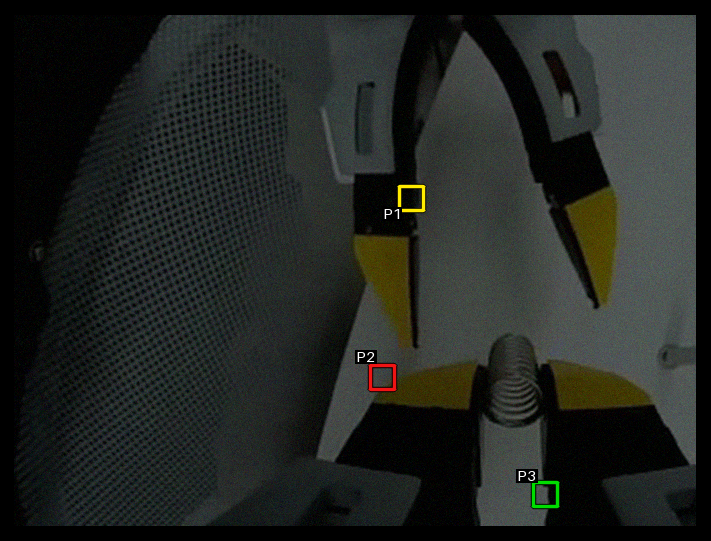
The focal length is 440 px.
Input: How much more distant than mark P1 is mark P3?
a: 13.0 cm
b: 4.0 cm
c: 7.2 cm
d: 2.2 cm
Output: c: 7.2 cm
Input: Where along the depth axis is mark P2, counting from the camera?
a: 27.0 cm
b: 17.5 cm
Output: a: 27.0 cm
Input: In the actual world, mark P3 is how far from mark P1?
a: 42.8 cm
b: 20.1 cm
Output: b: 20.1 cm
